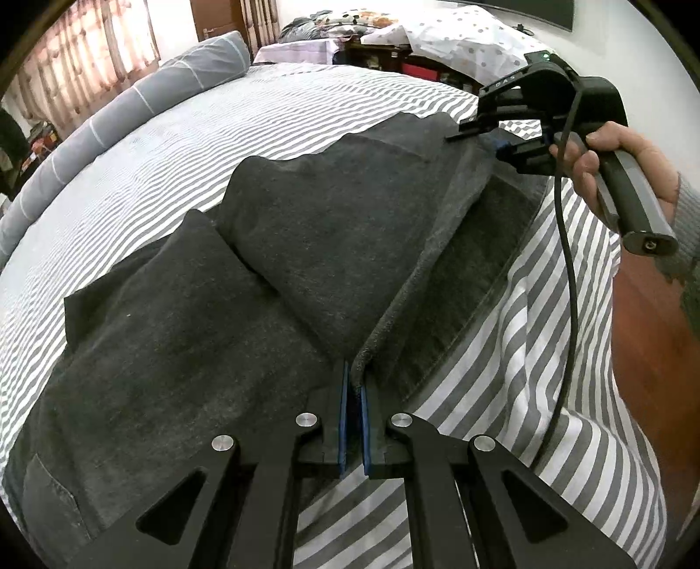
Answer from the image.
**At which pixel can you see the pants, and how far away, in cm? Don't guess: give can't see it if it isn't shown.**
(306, 245), 14.3cm

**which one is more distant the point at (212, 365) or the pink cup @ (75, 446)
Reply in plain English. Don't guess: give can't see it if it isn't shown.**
can't see it

**Give the pixel coordinates of a striped bed sheet. Don't guess: give can't see it if it isn't shown.**
(197, 145)

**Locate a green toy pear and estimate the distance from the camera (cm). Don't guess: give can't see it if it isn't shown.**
can't see it

**How far is the point at (411, 456) away from the point at (522, 278)? Reply in plain English.**
From the point at (411, 456) to the point at (522, 278) it is 15.8cm.

